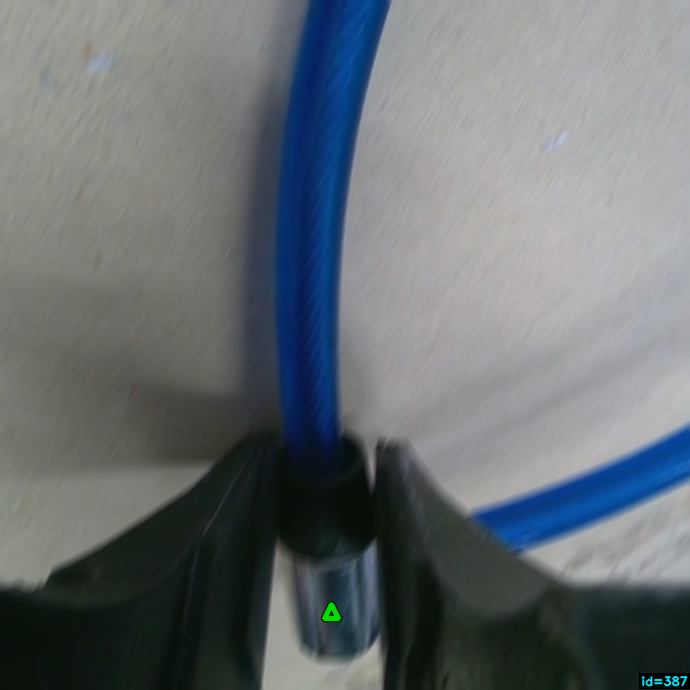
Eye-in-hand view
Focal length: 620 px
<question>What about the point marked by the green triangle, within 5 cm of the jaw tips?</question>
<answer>yes</answer>
